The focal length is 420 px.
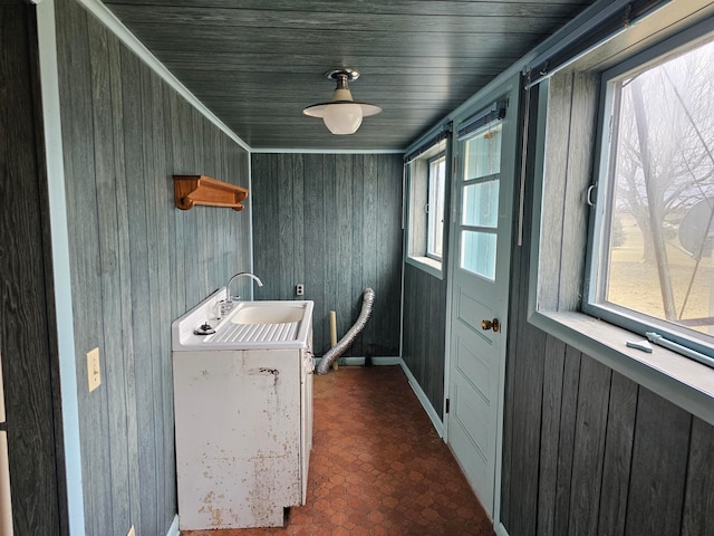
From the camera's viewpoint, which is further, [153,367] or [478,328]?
[478,328]

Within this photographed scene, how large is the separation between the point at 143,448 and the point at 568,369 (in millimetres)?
1621

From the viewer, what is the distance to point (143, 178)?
1.67 m

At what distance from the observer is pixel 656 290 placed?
1280 mm

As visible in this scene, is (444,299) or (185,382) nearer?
(185,382)

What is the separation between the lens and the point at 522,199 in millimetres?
1721

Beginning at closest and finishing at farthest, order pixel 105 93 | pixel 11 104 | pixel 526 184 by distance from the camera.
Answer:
pixel 11 104
pixel 105 93
pixel 526 184

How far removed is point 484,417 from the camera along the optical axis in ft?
7.16

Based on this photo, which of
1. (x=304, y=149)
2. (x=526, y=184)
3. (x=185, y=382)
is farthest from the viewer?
(x=304, y=149)

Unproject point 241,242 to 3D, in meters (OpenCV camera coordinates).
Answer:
(-1.00, -0.22, 3.66)

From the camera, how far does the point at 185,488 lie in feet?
6.76

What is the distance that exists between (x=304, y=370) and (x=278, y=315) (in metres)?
0.87

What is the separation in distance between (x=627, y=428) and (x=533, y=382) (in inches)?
20.5

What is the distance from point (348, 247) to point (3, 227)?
3206mm

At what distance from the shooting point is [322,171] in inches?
161

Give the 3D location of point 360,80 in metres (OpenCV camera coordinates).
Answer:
(0.02, -0.89, 2.01)

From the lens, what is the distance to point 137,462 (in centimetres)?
162

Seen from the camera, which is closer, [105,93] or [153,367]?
[105,93]

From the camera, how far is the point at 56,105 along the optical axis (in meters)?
1.11

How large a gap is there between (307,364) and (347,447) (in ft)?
2.76

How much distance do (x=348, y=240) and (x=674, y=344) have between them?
3197 mm

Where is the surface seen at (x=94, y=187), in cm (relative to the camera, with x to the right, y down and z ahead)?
(-80, -25, 130)

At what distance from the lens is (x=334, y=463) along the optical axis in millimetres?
2588
